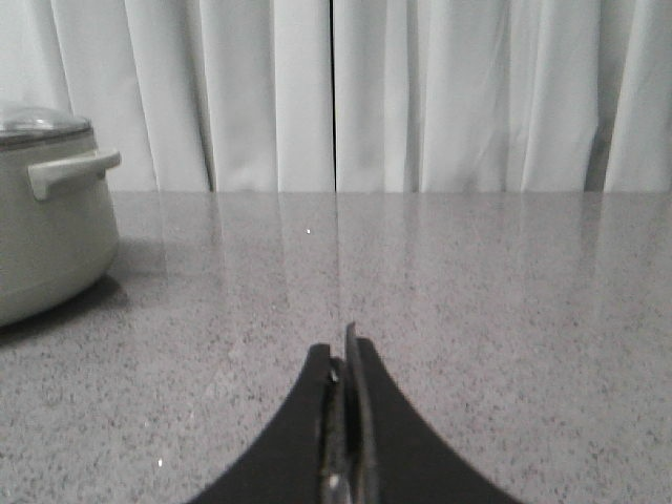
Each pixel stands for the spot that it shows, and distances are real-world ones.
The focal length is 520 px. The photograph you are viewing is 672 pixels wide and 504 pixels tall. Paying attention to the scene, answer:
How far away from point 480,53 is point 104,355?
59.2 cm

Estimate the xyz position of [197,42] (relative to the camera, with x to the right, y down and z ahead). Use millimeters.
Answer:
(-196, -286, 756)

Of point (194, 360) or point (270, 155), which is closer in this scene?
point (194, 360)

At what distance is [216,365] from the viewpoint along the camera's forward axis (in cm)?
33.4

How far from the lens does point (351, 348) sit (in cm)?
11.1

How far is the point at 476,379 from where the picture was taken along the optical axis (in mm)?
310

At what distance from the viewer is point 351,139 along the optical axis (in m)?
0.763

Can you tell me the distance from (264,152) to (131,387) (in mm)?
531

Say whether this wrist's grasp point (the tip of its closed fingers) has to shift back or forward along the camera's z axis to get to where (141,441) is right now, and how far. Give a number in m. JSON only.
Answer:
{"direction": "forward", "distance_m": 0.152}

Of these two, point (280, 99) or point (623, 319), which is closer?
point (623, 319)

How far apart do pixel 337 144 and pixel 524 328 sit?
0.467 m

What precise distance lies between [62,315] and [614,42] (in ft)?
2.329

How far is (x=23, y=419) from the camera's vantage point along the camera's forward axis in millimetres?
288

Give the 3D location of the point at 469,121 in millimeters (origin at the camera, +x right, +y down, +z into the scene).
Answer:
(193, -167, 730)

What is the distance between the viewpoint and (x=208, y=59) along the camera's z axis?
0.741 meters

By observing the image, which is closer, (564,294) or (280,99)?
(564,294)

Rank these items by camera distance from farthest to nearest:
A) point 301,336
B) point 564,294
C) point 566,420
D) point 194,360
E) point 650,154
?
point 650,154, point 564,294, point 301,336, point 194,360, point 566,420

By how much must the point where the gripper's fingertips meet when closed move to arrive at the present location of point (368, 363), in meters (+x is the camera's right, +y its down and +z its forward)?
(0.004, -0.008, -0.017)

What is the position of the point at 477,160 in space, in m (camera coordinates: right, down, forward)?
(0.209, -0.115, 0.749)

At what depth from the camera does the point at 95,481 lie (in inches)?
9.55

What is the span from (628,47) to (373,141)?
1.149 ft

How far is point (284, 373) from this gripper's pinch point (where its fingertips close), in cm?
21.5

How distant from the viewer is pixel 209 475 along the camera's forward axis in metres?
0.244

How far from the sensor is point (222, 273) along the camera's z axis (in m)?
0.486

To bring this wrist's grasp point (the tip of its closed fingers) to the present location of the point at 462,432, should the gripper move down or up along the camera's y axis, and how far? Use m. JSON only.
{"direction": "down", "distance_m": 0.067}

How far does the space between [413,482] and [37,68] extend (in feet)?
2.933

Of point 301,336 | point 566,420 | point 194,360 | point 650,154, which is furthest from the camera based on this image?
point 650,154
